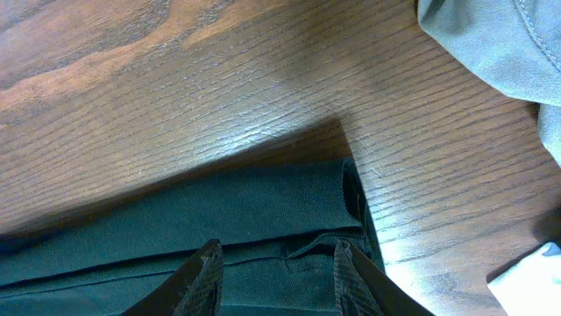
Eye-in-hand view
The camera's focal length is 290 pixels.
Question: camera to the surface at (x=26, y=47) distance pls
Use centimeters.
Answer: Somewhere near 16.5 cm.

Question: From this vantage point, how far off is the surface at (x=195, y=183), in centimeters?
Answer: 17.7 cm, roughly.

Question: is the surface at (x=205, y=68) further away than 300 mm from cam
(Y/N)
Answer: N

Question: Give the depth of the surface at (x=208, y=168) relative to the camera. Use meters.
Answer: 0.177 m or so.

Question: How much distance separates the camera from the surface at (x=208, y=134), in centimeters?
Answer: The depth is 16.9 cm.

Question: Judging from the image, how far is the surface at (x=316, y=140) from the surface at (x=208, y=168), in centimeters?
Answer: Roughly 6.9 cm in a straight line.

